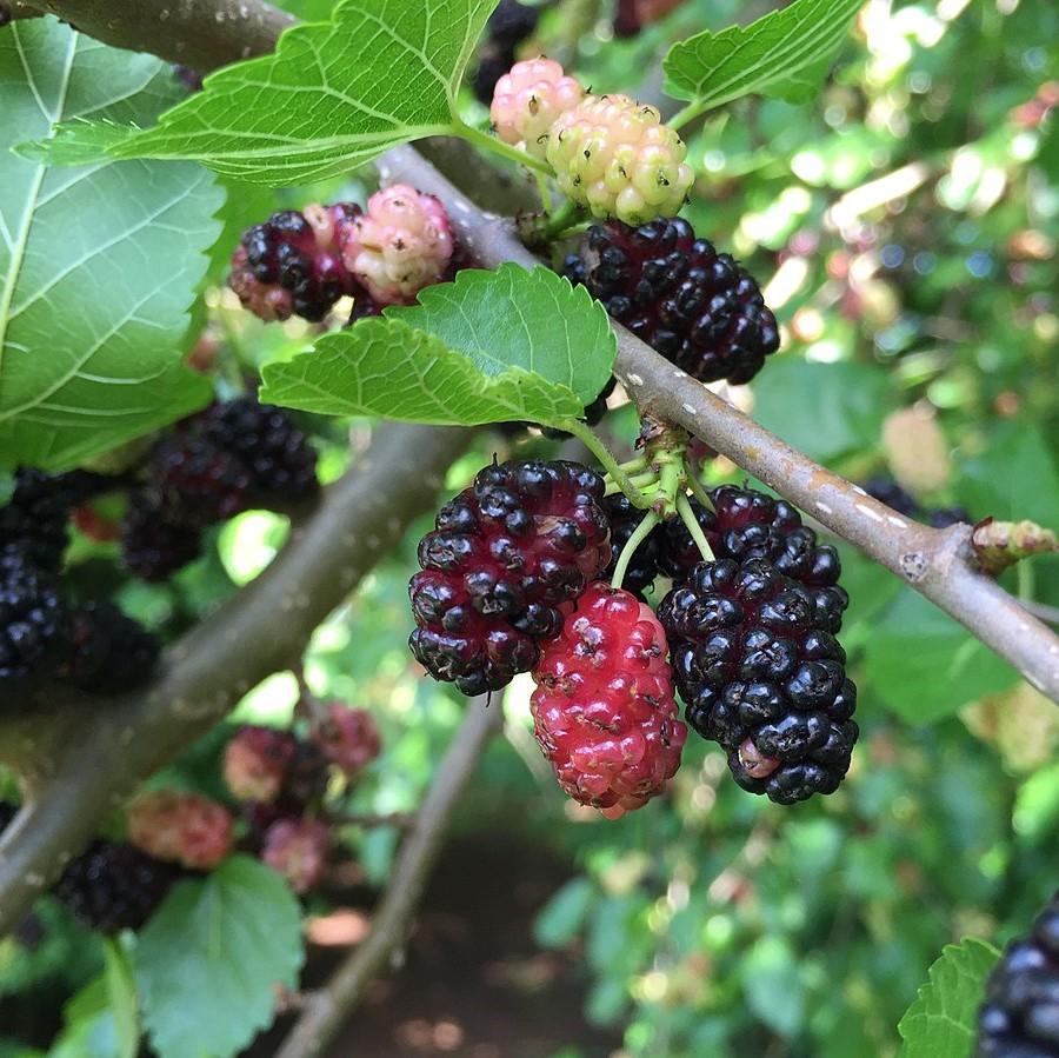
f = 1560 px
physical length of the dark purple mulberry @ (764, 677) - 2.4 centimetres.
the serrated leaf @ (460, 357) distance to camera - 13.9 centimetres.
the dark purple mulberry @ (764, 677)_width - 1.6 centimetres.
the cluster of mulberries @ (614, 633) est. width - 4.4 centimetres.
